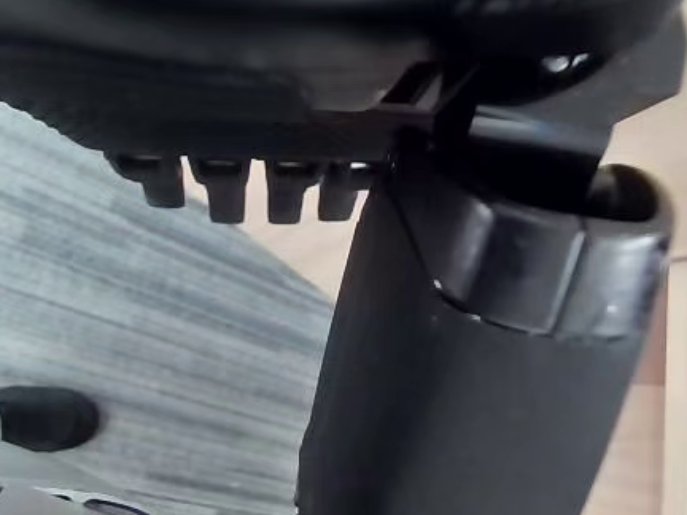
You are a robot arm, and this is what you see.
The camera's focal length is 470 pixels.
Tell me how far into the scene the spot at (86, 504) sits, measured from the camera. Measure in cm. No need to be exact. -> 7 centimetres.
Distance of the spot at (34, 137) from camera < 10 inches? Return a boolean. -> false
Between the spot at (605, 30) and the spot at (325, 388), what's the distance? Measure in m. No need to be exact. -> I'd say 0.05 metres.
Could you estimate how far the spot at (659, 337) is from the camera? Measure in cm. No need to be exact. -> Roughly 48 centimetres from the viewpoint.
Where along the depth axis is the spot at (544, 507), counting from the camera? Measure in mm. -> I'd estimate 45 millimetres.
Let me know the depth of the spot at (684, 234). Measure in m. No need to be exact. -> 0.38 metres or so.
